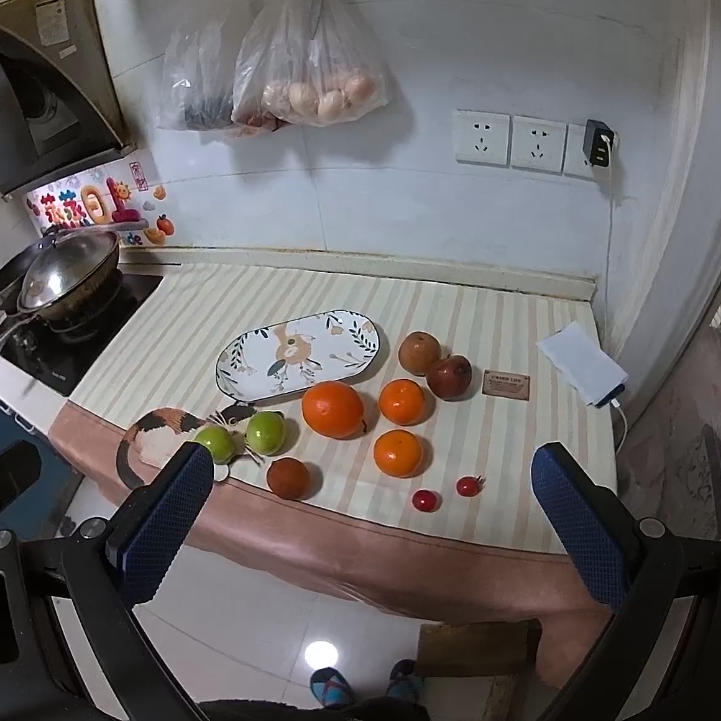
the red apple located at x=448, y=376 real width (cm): 6.9
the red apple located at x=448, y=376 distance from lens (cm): 52.9
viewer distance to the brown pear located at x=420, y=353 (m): 0.566
